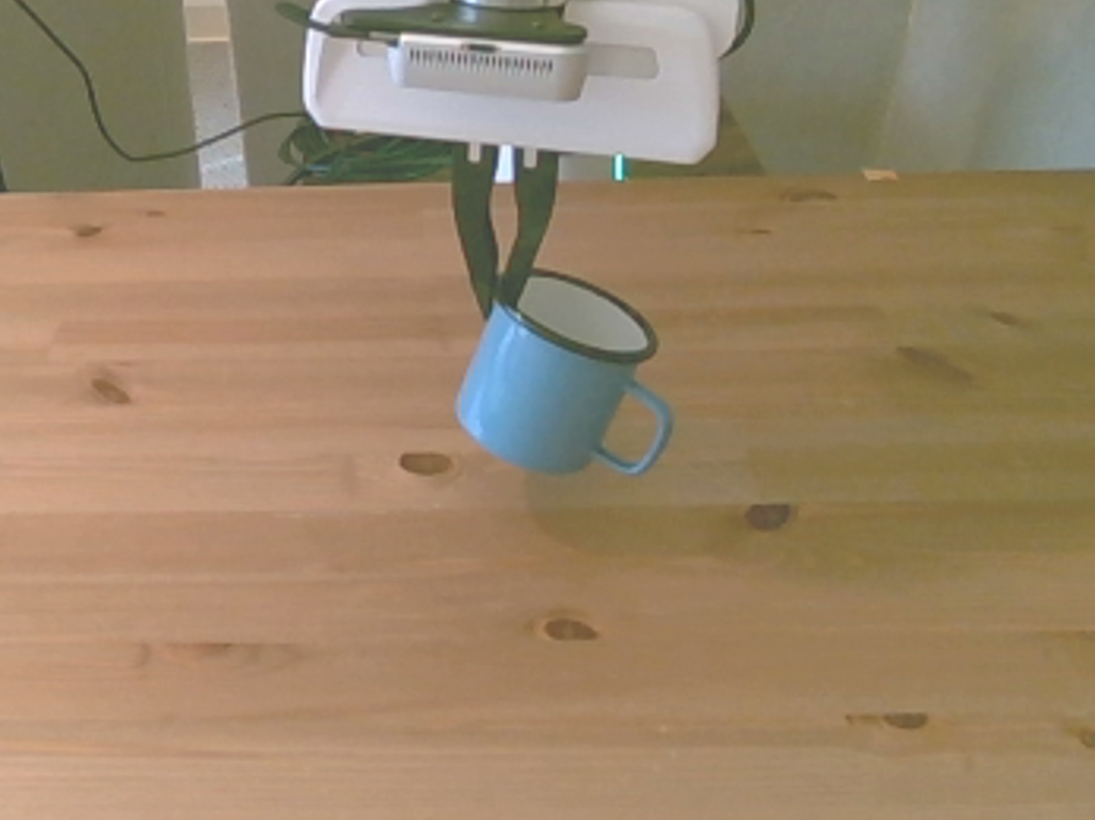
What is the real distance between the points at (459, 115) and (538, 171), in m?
0.05
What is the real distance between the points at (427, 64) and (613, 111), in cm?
9.0
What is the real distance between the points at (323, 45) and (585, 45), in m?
0.12
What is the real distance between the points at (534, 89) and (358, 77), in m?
0.09
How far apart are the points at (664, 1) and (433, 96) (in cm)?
11.6
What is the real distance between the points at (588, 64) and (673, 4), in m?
0.05
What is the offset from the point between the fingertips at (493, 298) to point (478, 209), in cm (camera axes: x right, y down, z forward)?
-1.1, -4.5, -3.1
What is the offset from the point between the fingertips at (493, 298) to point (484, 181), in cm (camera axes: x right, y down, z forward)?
-0.9, -5.8, -3.8
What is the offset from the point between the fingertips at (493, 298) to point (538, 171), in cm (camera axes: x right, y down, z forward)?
1.7, -6.2, -4.9
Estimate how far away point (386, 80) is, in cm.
60.1
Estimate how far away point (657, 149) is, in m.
0.58
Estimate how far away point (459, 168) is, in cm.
61.6
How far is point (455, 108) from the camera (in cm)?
59.6
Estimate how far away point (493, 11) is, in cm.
55.8
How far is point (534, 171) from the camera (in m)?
0.61
